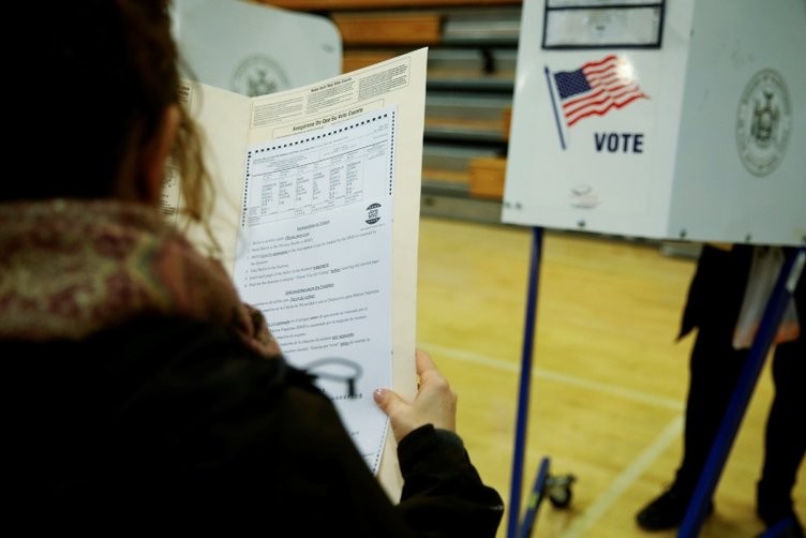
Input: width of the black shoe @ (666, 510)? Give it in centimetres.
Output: approx. 10 cm
